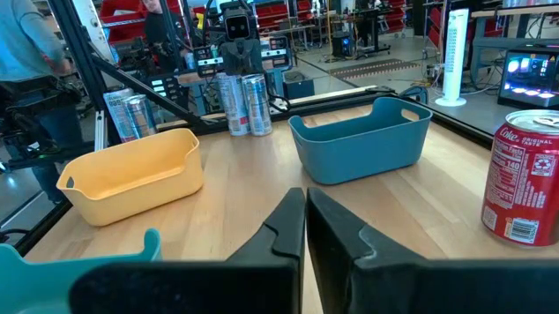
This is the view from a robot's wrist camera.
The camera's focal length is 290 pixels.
Input: For this image, determine the depth of the point at x=203, y=233.
Output: approximately 35.9 cm
Input: Find the distance between the point at x=190, y=244 and the camera.
Output: approximately 34.5 cm
Input: In three-dimensional space, how far apart are the point at x=203, y=233 and the point at x=241, y=181?
Output: approximately 11.9 cm
Input: How much extra depth does the point at x=241, y=24 have over the point at x=241, y=181?
Output: approximately 7.7 cm
Input: How much distance lies between the point at x=139, y=148 and the point at x=190, y=244, point to point?
Output: approximately 26.9 cm
Input: Guess how far the point at x=225, y=289 is from the lens.
Output: approximately 3.6 cm
Input: What distance separates the point at x=139, y=148 from the camera?
Output: approximately 53.0 cm
